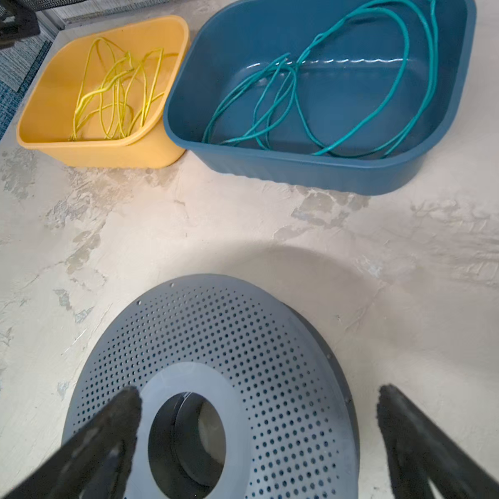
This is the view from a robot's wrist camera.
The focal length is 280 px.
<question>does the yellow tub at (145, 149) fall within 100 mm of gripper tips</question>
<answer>Nope</answer>
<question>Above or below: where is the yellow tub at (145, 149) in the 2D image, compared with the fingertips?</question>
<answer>Above</answer>
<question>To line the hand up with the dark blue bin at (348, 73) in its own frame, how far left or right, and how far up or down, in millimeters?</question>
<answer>95 mm to the right and 106 mm up</answer>
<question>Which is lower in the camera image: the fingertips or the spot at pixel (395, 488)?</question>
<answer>The spot at pixel (395, 488)</answer>
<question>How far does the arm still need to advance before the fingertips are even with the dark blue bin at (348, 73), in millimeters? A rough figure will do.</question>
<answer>About 269 mm</answer>
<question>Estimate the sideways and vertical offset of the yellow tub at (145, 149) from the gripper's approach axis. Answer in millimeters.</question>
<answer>117 mm to the left and 39 mm up</answer>
